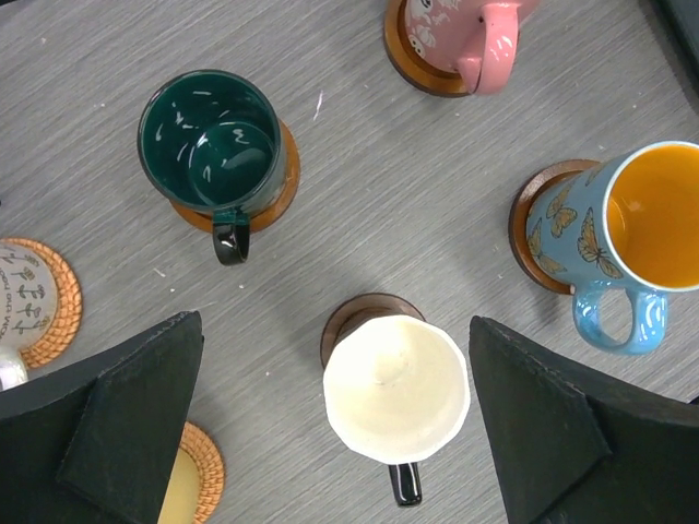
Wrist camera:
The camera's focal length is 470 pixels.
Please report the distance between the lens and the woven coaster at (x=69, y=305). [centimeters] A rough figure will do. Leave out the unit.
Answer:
37
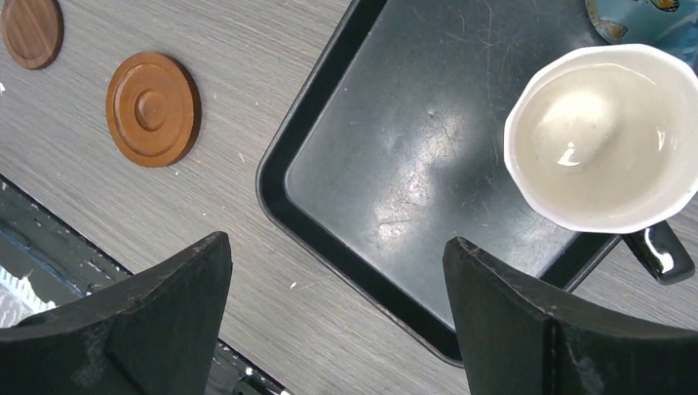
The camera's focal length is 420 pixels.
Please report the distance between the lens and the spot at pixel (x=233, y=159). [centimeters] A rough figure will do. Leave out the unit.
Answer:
39
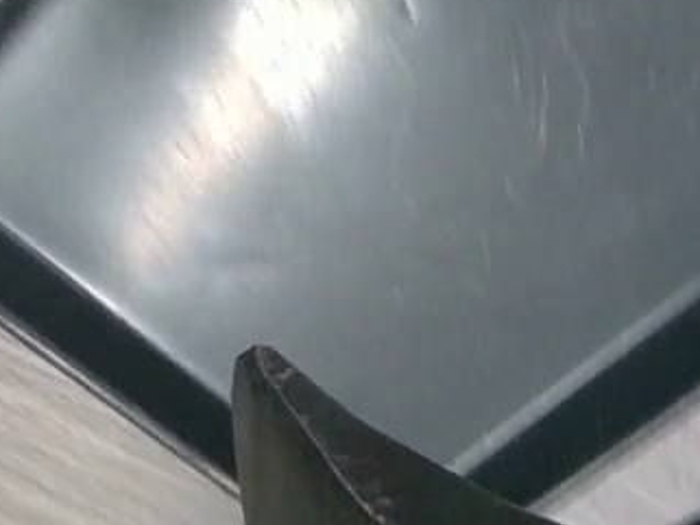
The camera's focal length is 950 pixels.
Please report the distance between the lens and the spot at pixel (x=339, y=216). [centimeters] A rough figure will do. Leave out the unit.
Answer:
29
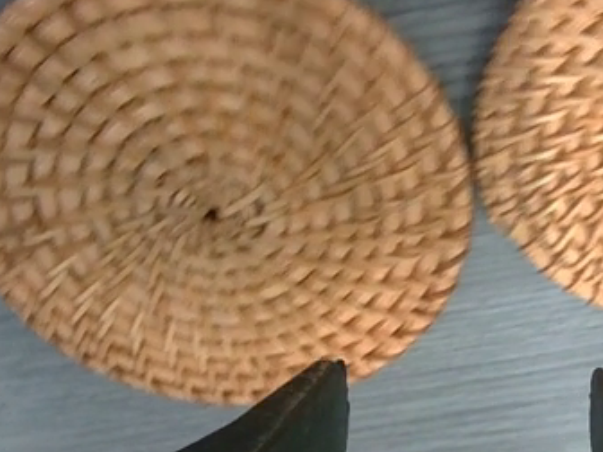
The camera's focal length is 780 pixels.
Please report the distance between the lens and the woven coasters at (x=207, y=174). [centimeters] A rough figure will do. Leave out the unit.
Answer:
17
